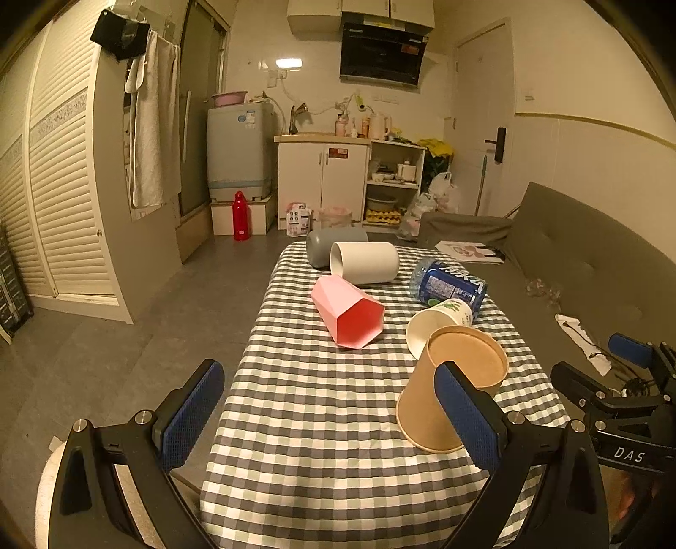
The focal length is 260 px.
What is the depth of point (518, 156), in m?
1.093
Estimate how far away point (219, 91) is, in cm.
167.9
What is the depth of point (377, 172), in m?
2.050
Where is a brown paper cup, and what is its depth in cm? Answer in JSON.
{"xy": [423, 422], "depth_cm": 18.0}
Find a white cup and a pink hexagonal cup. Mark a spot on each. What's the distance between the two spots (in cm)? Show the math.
White cup: pixel (451, 311), depth ≈ 25.6 cm
Pink hexagonal cup: pixel (350, 315), depth ≈ 27.5 cm
Gap across the image ≈ 10.9 cm
Depth gap = 27.5 - 25.6 = 1.9 cm
Distance = √(gap across the image² + depth gap²) = √(10.9² + 1.9²) = 11.1 cm
